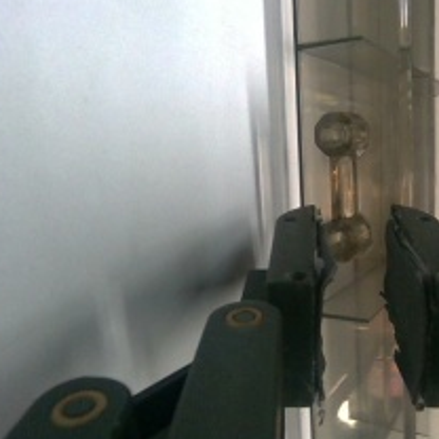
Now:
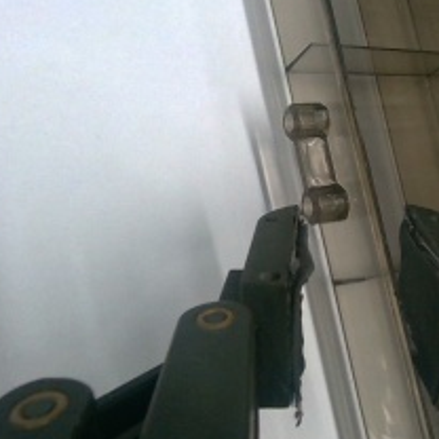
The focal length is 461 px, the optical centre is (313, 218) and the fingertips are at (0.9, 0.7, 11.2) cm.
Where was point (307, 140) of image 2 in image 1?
[341, 159]
